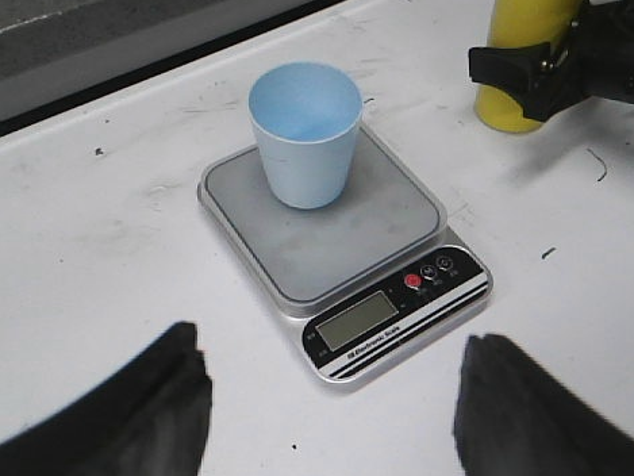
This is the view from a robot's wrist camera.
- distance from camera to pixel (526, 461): 4 in
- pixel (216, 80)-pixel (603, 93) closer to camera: pixel (603, 93)
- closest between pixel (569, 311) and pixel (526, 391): pixel (526, 391)
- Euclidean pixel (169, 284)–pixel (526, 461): 16 in
